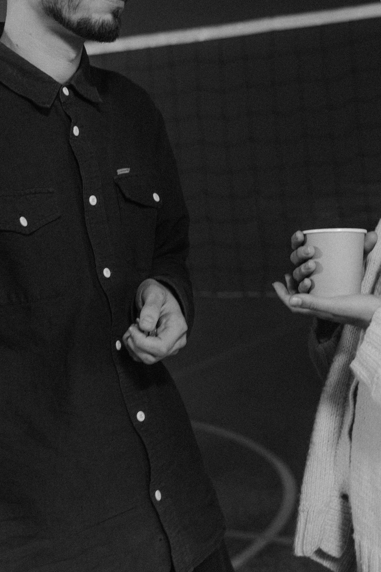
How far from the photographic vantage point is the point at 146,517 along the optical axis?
1.43 m

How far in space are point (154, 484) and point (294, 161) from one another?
107 inches

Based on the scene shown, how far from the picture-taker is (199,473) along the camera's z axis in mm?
1565

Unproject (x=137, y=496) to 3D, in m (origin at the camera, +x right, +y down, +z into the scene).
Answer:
(-0.09, 0.35, 1.43)

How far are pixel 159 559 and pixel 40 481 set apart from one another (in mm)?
240

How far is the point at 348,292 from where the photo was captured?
1325mm

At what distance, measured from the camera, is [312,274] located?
134cm

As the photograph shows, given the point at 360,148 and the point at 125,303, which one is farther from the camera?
the point at 360,148

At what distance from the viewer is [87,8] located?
144 centimetres

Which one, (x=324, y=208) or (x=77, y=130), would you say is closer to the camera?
(x=77, y=130)

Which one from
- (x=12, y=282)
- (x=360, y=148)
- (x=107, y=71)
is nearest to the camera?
(x=12, y=282)

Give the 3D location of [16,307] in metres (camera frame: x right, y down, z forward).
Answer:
(-0.28, 0.03, 1.36)

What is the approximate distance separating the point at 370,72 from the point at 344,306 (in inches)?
106

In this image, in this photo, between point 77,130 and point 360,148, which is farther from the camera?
point 360,148

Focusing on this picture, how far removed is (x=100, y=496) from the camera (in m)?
1.39

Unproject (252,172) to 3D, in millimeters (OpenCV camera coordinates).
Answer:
(291, -533, 4016)

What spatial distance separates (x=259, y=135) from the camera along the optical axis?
4.02 meters

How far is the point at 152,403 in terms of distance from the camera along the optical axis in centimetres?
148

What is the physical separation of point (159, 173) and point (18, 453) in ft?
1.95

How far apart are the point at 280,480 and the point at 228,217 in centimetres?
123

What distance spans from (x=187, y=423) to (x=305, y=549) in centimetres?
30

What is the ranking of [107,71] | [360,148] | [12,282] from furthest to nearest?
[360,148]
[107,71]
[12,282]

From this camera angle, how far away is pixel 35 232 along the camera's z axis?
1.37m
